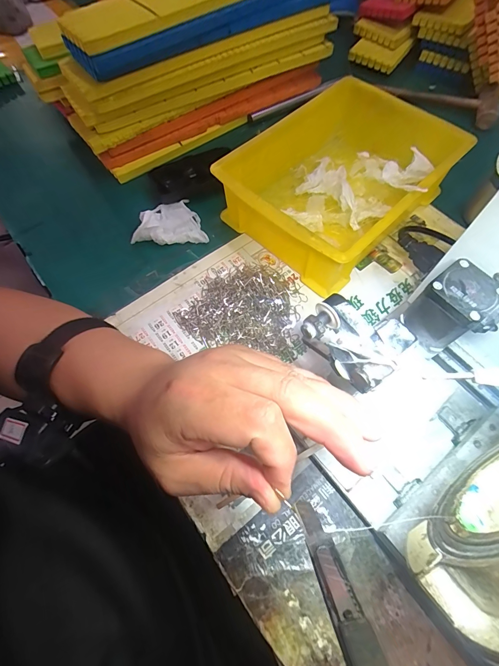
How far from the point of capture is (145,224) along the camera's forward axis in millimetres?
357

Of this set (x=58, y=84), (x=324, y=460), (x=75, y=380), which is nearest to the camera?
(x=75, y=380)

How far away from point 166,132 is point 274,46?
0.18 m

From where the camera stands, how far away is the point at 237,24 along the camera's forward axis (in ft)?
1.25

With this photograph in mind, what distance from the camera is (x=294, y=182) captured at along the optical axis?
0.42 m

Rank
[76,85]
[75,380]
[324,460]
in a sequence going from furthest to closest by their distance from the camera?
[76,85] → [324,460] → [75,380]

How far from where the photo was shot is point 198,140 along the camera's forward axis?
0.45 meters

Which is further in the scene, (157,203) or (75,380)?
(157,203)

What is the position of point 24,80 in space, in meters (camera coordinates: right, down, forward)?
(-0.352, -0.394, 0.505)

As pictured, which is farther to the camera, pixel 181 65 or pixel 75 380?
pixel 181 65

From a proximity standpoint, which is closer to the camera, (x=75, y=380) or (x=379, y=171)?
(x=75, y=380)

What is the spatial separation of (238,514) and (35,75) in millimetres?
553

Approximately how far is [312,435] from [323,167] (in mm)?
352

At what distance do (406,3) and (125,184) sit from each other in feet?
1.70

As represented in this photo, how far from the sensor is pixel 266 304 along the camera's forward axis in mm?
337

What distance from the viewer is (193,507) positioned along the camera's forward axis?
0.27 m

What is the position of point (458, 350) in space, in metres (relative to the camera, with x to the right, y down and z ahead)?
(0.197, 0.016, 0.305)

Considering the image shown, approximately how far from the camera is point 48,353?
246 mm

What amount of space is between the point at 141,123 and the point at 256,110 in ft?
0.56

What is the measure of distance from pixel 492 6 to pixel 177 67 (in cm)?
41.3

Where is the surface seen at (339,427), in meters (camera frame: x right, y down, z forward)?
(0.041, 0.043, 0.145)

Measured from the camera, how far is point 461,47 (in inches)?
19.53

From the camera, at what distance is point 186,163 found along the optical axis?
41.4cm
